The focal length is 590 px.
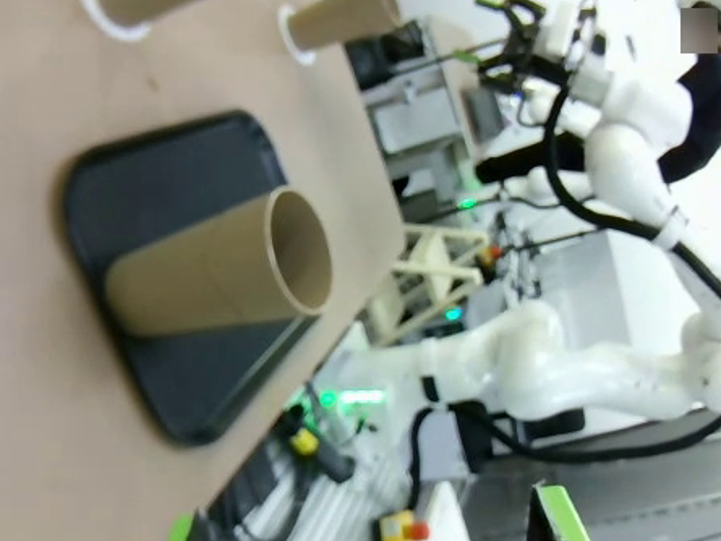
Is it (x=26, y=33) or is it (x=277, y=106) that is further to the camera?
(x=277, y=106)

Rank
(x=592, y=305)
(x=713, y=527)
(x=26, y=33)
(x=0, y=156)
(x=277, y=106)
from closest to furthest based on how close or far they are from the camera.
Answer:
(x=0, y=156) < (x=26, y=33) < (x=277, y=106) < (x=592, y=305) < (x=713, y=527)

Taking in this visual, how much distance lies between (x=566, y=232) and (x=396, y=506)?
2179mm

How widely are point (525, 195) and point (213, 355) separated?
1.909m

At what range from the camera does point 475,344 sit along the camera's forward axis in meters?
0.964

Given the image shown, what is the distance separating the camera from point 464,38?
103.56 inches

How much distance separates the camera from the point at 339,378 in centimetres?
101.9

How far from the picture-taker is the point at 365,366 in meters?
1.031

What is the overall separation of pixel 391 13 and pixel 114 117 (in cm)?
44.7

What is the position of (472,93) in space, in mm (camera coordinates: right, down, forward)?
(432, -680, 2181)

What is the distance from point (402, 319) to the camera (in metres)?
2.506

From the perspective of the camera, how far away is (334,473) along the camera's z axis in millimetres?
893

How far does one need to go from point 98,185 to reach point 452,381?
68.3cm

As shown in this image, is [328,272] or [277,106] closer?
[328,272]

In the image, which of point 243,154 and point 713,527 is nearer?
point 243,154

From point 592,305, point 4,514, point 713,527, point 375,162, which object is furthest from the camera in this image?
point 713,527

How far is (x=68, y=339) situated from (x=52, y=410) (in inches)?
2.11

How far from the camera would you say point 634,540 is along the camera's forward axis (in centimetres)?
307.4

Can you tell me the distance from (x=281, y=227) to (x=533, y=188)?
194.0 cm

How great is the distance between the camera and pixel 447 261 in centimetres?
223.6

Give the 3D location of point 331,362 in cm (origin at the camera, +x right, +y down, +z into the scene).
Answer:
(-5.0, 16.0, 102.6)

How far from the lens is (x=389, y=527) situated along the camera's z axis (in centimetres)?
104.7

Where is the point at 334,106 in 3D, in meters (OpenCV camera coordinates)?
(-0.039, -0.264, 0.925)
